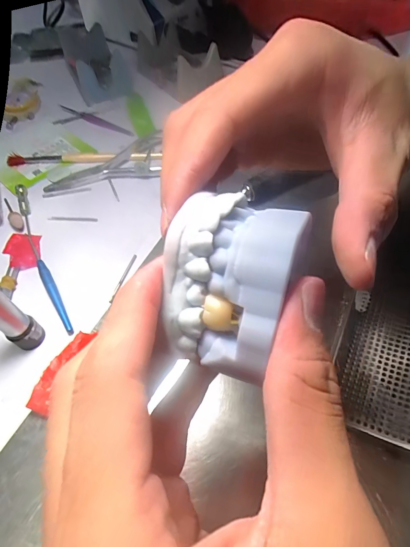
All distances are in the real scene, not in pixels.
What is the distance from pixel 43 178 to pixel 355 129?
11.36 inches

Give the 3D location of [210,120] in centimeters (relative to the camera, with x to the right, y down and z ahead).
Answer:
(0.2, -5.3, 11.6)

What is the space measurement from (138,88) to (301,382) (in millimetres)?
459

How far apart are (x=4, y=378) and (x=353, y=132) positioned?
239mm

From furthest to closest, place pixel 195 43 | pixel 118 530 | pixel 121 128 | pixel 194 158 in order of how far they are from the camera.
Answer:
1. pixel 195 43
2. pixel 121 128
3. pixel 194 158
4. pixel 118 530

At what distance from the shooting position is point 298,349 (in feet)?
0.291

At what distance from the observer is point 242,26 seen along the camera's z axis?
46.1 cm

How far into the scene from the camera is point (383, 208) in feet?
0.361

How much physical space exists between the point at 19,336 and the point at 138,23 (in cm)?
42.1

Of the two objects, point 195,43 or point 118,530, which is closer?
point 118,530

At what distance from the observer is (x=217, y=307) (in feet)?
0.340

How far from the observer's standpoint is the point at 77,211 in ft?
0.965

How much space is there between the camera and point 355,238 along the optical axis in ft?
0.342

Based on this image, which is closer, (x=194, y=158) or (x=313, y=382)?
(x=313, y=382)

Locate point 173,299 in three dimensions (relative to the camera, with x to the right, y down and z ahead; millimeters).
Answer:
(-10, 8, 108)

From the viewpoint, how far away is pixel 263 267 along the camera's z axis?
0.096 metres

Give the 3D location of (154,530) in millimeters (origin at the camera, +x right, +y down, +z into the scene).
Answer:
(-10, 50, 64)

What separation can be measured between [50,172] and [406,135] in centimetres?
30.4

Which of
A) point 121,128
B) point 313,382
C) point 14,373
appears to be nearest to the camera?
point 313,382

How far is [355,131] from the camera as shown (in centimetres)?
13.2

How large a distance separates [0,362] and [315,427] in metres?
0.214

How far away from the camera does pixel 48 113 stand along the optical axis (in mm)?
381

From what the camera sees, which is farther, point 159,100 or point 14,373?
point 159,100
